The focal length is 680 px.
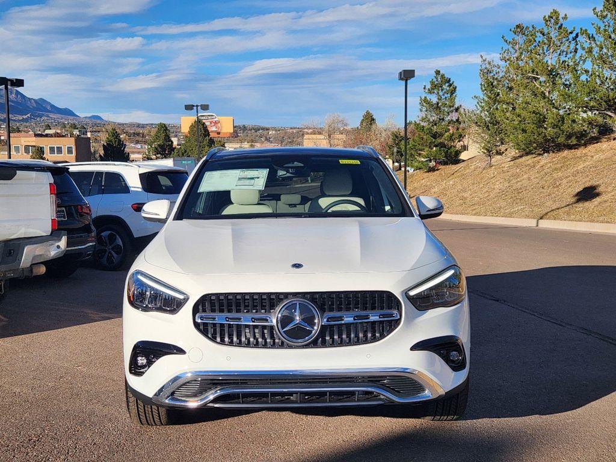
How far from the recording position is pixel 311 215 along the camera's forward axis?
4.91 meters

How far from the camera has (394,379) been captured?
11.4ft

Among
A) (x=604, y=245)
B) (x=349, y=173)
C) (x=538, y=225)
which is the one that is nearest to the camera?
(x=349, y=173)

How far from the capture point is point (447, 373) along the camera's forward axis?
3594mm

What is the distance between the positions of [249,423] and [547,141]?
34726 mm

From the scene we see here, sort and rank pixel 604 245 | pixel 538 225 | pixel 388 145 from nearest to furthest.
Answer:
pixel 604 245, pixel 538 225, pixel 388 145

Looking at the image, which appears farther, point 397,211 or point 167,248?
point 397,211

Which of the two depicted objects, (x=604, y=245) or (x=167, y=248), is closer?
(x=167, y=248)

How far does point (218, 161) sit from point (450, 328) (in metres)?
2.71

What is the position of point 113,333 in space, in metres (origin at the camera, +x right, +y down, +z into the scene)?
(-1.87, 0.99, 6.53)

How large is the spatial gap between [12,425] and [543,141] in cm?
3513

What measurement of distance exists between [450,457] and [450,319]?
28.6 inches

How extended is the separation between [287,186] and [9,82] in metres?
23.5

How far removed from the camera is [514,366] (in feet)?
17.4

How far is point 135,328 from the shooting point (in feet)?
11.9

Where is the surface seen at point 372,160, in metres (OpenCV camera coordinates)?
(0.54, -0.59, 5.68)

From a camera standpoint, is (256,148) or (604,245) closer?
(256,148)

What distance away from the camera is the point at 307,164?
5535mm

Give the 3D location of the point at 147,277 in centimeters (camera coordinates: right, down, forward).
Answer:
(-88, 26, 373)

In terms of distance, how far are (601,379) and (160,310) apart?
3.30 metres

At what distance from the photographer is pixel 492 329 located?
657 cm

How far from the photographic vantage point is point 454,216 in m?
29.8

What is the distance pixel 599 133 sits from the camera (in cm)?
3484
